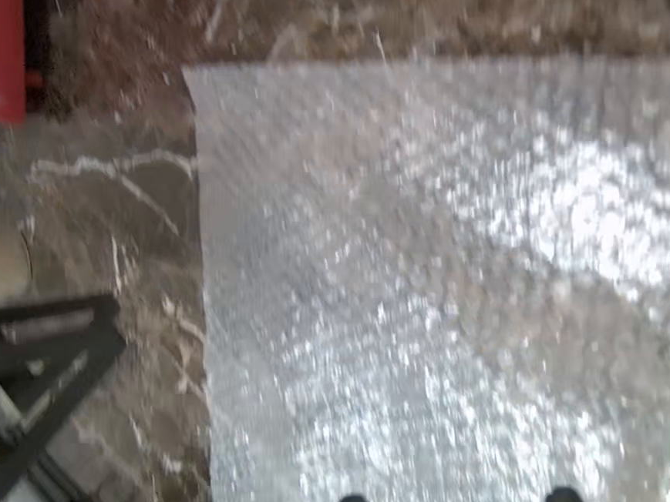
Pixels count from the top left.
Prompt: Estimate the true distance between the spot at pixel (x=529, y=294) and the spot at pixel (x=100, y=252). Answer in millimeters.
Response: about 375 mm

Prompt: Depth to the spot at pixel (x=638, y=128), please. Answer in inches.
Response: about 6.8 in

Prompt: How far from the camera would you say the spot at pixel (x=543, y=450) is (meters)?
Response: about 0.221 m

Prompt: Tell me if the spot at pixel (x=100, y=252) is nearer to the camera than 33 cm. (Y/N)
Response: N

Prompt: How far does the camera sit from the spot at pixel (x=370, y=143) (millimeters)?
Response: about 263 mm

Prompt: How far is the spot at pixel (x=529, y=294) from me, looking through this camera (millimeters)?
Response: about 214 mm

